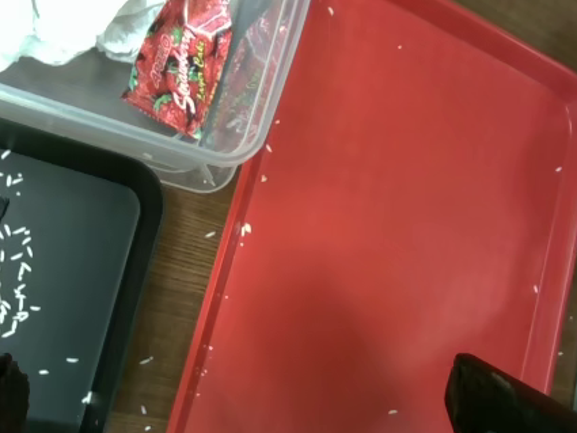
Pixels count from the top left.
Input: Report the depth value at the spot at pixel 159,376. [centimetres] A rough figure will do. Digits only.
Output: 27
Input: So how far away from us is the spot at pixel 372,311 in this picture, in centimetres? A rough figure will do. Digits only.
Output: 33
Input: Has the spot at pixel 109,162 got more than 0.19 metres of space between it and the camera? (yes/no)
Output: Yes
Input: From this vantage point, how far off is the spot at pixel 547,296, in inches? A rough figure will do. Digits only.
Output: 16
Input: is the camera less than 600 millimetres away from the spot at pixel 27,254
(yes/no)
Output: Yes
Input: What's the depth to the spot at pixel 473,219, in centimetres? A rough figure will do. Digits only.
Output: 37
